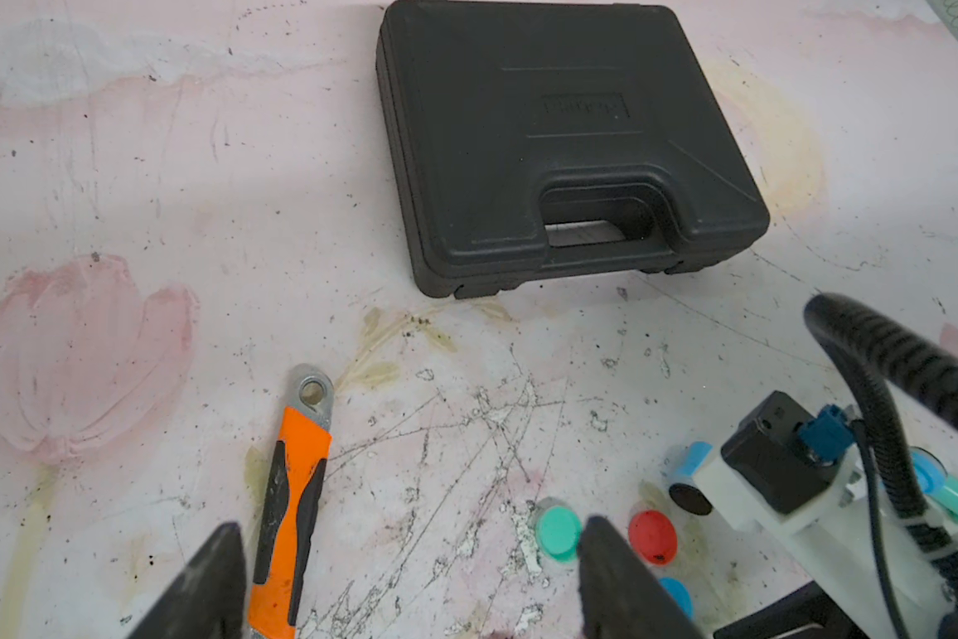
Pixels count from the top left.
1. What is the remaining forward travel for the fingers to reach the black case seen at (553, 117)? Give it in cm.
About 28.7 centimeters, forward only.
2. How far apart sideways are the gripper tips and the black case, and in what direction? Give it in cm.
I'd say 9.0 centimeters to the right.
